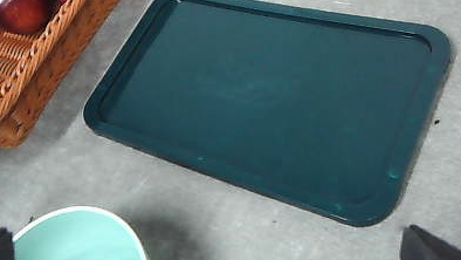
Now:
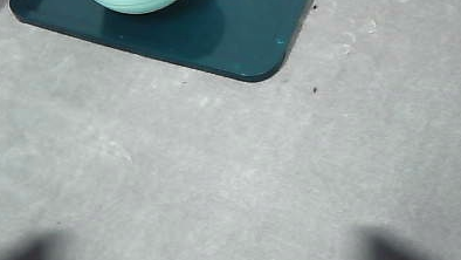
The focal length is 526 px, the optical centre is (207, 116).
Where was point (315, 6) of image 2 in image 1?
[437, 120]
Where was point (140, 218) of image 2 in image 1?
out of view
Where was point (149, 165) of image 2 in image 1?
out of view
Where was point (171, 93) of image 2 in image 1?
[258, 235]
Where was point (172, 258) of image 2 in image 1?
out of view
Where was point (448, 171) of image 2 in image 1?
out of view
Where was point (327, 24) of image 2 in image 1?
[454, 146]
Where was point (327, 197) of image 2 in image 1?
out of view
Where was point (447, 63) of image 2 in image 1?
out of view
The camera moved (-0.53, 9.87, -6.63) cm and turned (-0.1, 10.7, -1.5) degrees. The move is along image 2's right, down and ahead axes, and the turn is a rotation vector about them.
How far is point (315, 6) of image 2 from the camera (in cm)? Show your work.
In image 1: (437, 120)
Lens distortion: small
Without the rotation = (437, 120) rotated by (0.1, -10.7, 1.5) degrees = (327, 123)
Parallax in y = 123 - 6 = 117 px
Pixels from centre = 123 - 116 = 7 px
Depth = (focal length * move down - pixels from centre * move ahead) / parallax = (526 * 9.87 - 7 * (-6.63)) / 117 = (5191.62 - (-46.41)) / 117 = 5238.03 / 117 = 44.8 cm
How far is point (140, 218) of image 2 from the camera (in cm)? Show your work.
In image 1: out of view, so can't triangulate
Depth ≈ 36.9 cm
